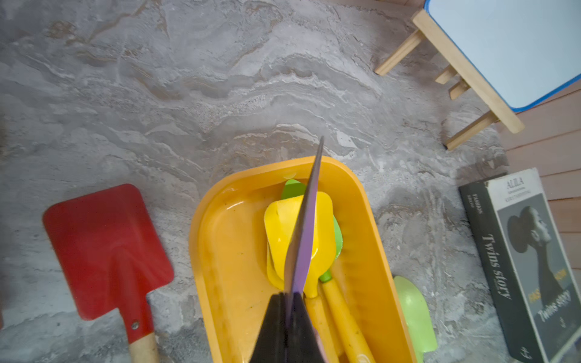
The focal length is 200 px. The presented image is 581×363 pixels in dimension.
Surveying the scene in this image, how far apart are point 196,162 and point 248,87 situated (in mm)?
107

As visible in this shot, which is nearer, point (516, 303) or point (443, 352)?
point (443, 352)

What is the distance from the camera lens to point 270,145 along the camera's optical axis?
0.801 ft

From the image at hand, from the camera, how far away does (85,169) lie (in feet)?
0.584

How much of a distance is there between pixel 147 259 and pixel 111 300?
38mm

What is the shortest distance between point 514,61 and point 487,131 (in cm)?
21.4

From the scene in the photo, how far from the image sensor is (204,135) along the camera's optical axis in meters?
0.219

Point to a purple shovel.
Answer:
[303,239]

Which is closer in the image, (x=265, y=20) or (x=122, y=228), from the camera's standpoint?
(x=122, y=228)

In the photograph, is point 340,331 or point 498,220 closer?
point 340,331

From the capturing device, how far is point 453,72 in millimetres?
291

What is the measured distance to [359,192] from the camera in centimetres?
19.7

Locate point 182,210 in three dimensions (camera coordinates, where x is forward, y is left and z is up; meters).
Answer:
(0.199, 0.100, -0.022)

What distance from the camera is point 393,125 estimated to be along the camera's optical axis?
32.6cm

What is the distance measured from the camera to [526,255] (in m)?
0.328

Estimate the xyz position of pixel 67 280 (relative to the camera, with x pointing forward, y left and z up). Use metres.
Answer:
(0.155, 0.166, -0.068)

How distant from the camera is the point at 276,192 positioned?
230 millimetres

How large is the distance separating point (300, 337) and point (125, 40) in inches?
11.28
